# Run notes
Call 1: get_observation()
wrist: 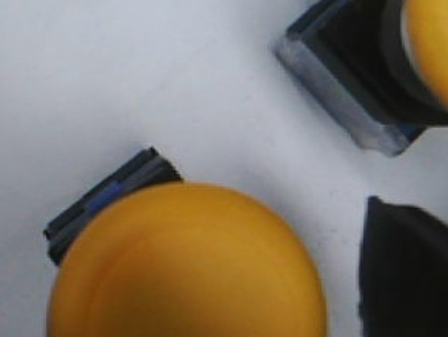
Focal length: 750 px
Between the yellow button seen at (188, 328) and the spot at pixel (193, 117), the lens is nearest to the yellow button seen at (188, 328).
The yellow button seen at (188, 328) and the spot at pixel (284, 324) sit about 0.5 inches from each other.
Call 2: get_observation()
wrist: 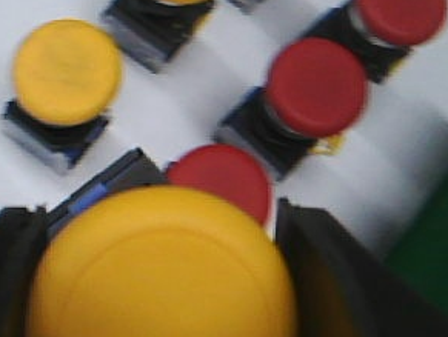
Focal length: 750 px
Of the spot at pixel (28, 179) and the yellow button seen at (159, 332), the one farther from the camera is the spot at pixel (28, 179).
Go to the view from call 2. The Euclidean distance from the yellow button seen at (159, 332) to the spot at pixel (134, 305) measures 0.2 inches.
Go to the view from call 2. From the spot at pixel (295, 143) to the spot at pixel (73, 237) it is 7.7 inches.
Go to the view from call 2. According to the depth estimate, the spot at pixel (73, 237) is 4.3 inches from the camera.
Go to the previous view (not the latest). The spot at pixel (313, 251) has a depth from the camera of 7.3 inches.
